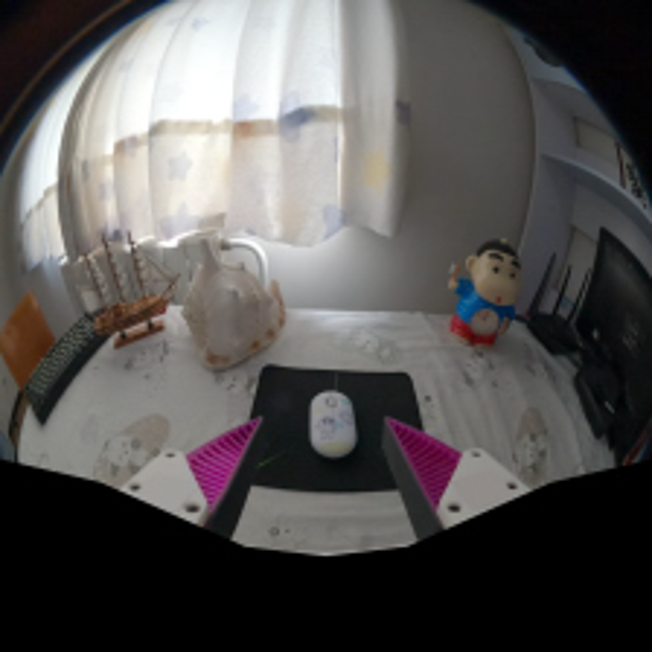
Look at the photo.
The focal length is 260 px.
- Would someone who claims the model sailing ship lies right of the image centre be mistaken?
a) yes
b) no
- a)
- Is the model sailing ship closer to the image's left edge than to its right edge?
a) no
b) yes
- b)
